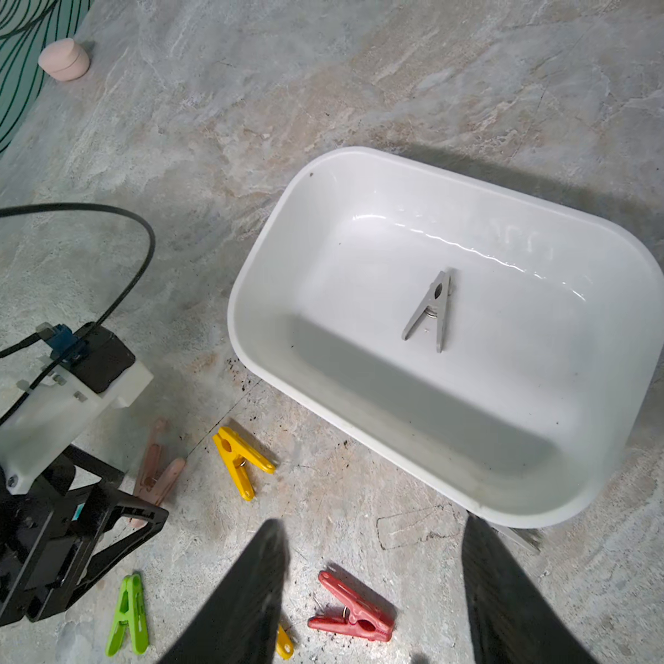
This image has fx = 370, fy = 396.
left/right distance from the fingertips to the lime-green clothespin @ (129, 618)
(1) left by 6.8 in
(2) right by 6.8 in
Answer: 1
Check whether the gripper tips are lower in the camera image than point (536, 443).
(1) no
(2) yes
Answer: 2
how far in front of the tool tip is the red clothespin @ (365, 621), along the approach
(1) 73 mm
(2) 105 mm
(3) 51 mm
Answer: 1
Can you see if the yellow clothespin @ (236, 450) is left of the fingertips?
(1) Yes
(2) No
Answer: 1
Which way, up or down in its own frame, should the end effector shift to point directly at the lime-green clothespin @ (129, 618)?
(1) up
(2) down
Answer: 2
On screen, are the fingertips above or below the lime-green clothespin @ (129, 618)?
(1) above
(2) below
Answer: 1
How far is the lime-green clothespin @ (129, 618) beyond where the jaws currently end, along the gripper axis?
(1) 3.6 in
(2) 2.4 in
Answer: 1
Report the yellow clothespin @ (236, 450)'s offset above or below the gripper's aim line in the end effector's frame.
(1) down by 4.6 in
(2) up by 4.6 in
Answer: 1
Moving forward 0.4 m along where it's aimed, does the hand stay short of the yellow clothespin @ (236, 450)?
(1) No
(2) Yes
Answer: 1
